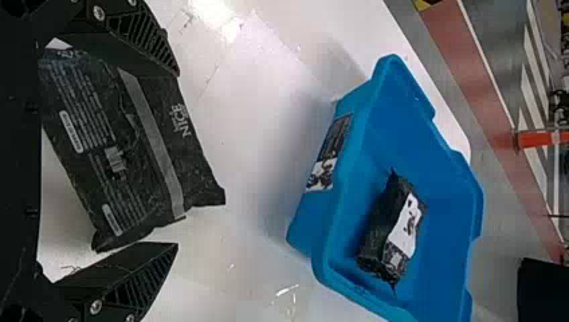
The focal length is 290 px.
Say which is nearer to the lens: point (469, 73) or the loose packet seen at (144, 154).
Options: the loose packet seen at (144, 154) | point (469, 73)
Answer: the loose packet seen at (144, 154)
Please verify whether the lens is less than 18 centimetres from point (411, 282).
Options: No | Yes
Answer: No
how far away is point (428, 275) from the camera in this shot
Options: 43.3 centimetres | 79.8 centimetres | 23.5 centimetres
Answer: 43.3 centimetres
Could you check if point (310, 212) is closer to the camera than 60 centimetres?
Options: Yes | No
Answer: Yes
How far away from the viewer does point (97, 157) sit?
Options: 9.4 centimetres | 17.1 centimetres
Answer: 17.1 centimetres
